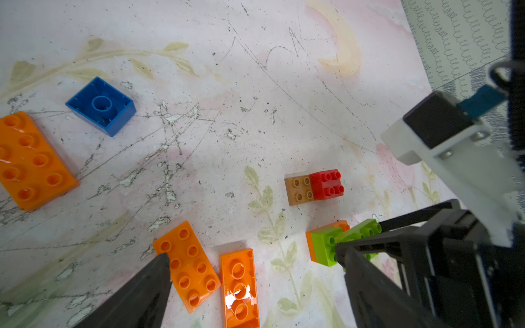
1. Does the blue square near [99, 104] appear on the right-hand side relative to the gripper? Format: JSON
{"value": false}
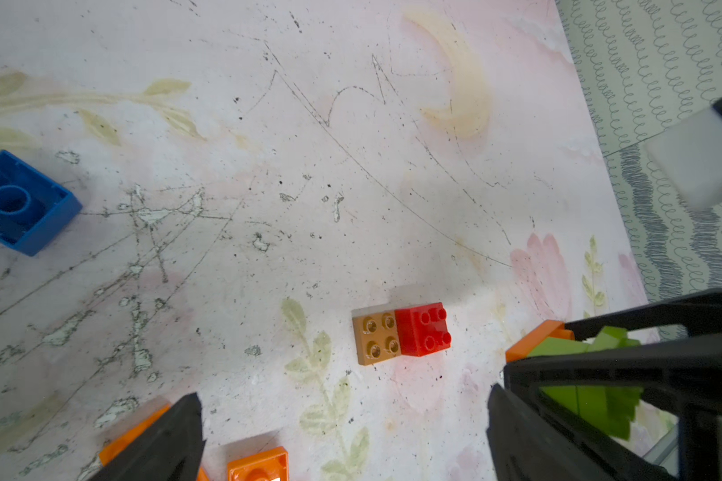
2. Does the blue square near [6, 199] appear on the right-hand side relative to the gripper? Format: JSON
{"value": false}
